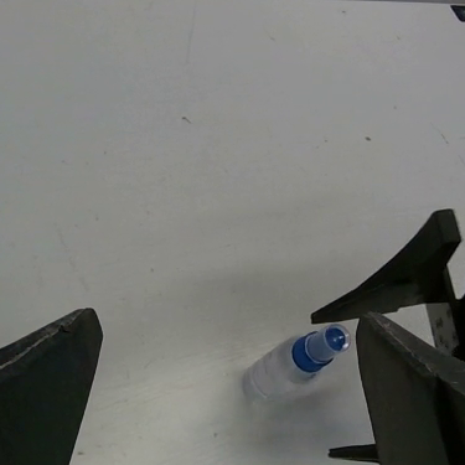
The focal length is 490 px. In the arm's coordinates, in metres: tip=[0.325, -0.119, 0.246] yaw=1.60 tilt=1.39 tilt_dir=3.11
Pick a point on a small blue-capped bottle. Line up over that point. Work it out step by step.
Small blue-capped bottle: at (295, 361)
Where the gripper would land: (134, 439)
Gap right in the picture ≈ 0.083 m
Gap up in the picture ≈ 0.037 m
Picture right, in the arm's axes = (cos(yaw), sin(yaw)) = (cos(1.60), sin(1.60)) = (-0.029, 1.000)
Picture up, in the arm's axes = (-sin(yaw), cos(yaw)) = (-1.000, -0.029)
Move = gap right * picture right + gap up * picture up = 0.083 * (-0.029, 1.000) + 0.037 * (-1.000, -0.029) = (-0.039, 0.082) m
New position = tip + move = (0.325, -0.119) + (-0.039, 0.082) = (0.286, -0.037) m
Length of the move = sqrt((-0.039)^2 + 0.082^2) = 0.091 m
Lined up to begin with (within 0.02 m)? 0.091 >= 0.02, so no
